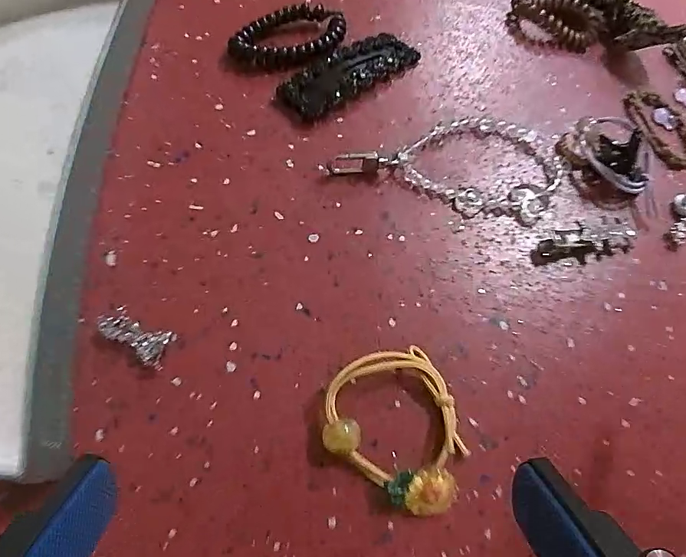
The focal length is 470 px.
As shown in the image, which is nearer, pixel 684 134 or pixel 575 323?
pixel 575 323

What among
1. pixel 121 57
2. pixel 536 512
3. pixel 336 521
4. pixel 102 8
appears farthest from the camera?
pixel 102 8

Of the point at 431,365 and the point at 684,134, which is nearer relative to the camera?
the point at 431,365

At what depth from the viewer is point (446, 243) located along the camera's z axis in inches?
7.73

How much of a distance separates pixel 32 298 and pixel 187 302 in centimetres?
7.1

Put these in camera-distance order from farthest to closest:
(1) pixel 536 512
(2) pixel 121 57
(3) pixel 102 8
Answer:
1. (3) pixel 102 8
2. (2) pixel 121 57
3. (1) pixel 536 512

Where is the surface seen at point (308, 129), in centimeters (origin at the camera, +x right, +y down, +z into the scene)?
(-1.5, -6.9, 21.1)

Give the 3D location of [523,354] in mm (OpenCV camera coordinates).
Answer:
(74, 30, 182)

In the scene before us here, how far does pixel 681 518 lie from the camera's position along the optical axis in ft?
0.526

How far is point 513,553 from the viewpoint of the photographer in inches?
6.00

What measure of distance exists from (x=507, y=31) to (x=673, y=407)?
234mm

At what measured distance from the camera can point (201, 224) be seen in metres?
0.190

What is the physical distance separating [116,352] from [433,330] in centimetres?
12.5

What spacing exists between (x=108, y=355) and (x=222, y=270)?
0.188 ft

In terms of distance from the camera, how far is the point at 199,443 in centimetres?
15.9

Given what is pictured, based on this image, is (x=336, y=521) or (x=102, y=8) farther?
(x=102, y=8)

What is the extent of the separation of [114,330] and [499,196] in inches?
6.90

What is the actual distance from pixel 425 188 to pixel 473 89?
0.076 m

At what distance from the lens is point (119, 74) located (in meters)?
0.203

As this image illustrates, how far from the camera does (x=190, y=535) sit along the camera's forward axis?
14.6 centimetres

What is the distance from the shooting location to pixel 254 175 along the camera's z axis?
7.87 inches

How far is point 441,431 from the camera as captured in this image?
16.8 centimetres

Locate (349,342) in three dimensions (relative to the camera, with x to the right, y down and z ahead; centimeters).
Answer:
(0.2, 2.4, 17.7)
